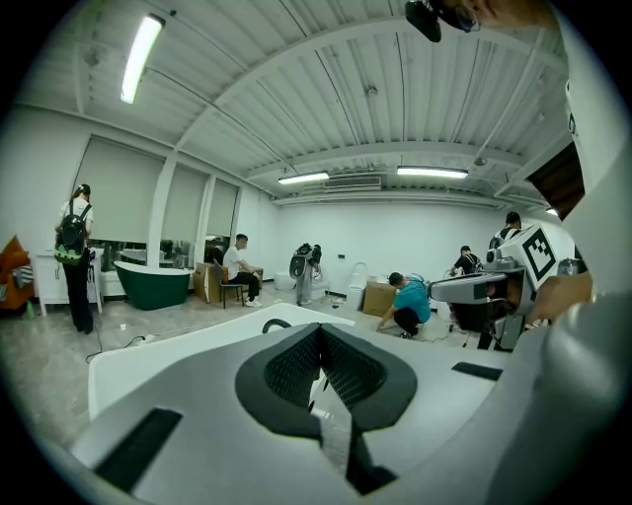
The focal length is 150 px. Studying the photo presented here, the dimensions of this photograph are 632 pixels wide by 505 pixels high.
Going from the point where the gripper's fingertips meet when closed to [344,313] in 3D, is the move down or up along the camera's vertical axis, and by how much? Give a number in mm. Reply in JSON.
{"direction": "down", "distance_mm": 1051}

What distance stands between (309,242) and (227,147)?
2.819m

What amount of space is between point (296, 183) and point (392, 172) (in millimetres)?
2276

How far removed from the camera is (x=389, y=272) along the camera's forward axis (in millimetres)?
3115

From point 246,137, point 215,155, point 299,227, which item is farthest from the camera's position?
point 299,227

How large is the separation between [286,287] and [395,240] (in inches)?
109.54

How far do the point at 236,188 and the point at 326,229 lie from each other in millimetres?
2468

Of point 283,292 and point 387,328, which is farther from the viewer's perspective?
point 283,292

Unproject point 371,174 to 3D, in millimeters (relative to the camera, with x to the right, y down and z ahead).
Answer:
(1048, -1511, 2616)

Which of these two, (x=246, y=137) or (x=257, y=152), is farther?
(x=257, y=152)

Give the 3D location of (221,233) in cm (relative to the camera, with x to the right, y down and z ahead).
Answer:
(-218.9, -41.9, 304.7)

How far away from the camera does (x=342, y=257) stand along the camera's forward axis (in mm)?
3575

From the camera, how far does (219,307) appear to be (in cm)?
210.8

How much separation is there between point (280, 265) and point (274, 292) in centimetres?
112.5

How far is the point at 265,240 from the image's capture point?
4.073 metres

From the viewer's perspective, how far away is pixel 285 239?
4.263m

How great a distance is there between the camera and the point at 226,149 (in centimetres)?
218.2

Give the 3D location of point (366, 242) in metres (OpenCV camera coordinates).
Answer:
(1.138, -0.220, 3.358)

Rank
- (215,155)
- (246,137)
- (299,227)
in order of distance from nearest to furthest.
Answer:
(246,137) < (215,155) < (299,227)

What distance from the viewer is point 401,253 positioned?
3.036 metres

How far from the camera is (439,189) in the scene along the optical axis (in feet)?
8.765

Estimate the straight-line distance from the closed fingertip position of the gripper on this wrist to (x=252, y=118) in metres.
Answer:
2.523

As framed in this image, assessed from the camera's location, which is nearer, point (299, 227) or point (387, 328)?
point (387, 328)

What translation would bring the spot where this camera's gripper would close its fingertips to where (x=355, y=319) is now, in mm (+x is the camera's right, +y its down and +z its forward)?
(607, 1067, 2194)

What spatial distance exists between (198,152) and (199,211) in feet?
3.815

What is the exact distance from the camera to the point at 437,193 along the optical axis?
95.41 inches

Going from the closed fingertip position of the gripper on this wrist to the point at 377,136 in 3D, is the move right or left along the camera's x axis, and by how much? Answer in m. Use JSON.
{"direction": "right", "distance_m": 0.851}
